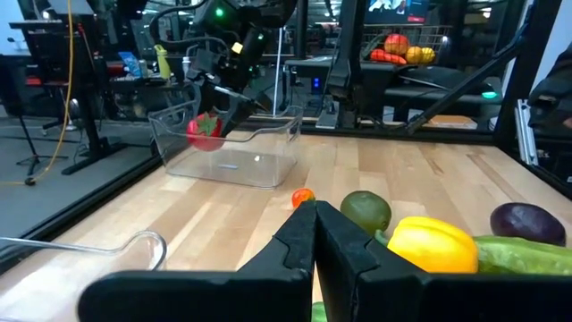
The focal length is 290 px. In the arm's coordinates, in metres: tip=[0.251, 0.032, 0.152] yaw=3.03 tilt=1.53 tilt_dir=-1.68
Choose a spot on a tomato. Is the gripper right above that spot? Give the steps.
Tomato: pixel (205, 131)
Spot straight below the gripper: below the image
Error right in the image ≈ -0.156 m
Error up in the image ≈ 0.390 m
Image right, in the arm's axes = (cos(yaw), sin(yaw)) = (cos(3.03), sin(3.03)) = (-0.994, 0.111)
Image up, in the arm's axes = (-sin(yaw), cos(yaw)) = (-0.111, -0.994)
Move = error right * image right + error up * image up = -0.156 * (-0.994, 0.111) + 0.390 * (-0.111, -0.994) = (0.112, -0.405) m
New position = tip + move = (0.251, 0.032) + (0.112, -0.405) = (0.363, -0.373) m
Distance to move = sqrt(0.112^2 + (-0.405)^2) = 0.420 m
Lined up (within 0.02 m)? 0.420 >= 0.02, so no
